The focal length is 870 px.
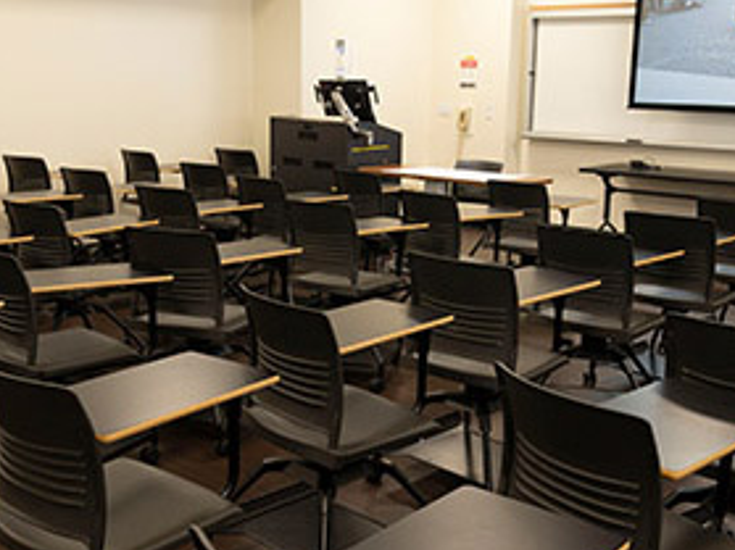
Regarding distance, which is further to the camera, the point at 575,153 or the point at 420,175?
the point at 575,153

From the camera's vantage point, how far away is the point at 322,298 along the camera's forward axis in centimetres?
528

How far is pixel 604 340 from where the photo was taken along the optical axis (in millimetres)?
4155

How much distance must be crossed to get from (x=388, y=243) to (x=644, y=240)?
82.8 inches

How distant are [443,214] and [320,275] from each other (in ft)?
3.11

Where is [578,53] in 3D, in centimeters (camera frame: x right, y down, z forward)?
(230, -239, 931)

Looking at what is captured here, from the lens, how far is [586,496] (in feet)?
6.64

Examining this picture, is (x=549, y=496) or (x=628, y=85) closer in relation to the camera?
(x=549, y=496)

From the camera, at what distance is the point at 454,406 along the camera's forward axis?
4285 millimetres

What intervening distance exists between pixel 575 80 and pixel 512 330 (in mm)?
6714

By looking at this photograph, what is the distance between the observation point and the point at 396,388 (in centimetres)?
457

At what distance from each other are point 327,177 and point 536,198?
236 centimetres

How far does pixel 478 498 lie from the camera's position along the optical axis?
1.80 metres

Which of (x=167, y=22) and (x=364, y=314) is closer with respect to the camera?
(x=364, y=314)

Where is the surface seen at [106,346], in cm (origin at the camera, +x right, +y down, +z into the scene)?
(-107, 30, 367)

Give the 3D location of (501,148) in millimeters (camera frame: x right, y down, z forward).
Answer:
(1555, -1441, 9851)

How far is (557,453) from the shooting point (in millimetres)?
2067

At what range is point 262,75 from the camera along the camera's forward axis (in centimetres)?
942

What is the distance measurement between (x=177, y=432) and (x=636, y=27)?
6656mm

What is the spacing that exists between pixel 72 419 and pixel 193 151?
24.1 feet

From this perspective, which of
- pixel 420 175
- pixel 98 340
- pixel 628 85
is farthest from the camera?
pixel 628 85

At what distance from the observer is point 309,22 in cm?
897

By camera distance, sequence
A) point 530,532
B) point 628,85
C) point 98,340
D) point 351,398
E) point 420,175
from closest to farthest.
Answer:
1. point 530,532
2. point 351,398
3. point 98,340
4. point 420,175
5. point 628,85
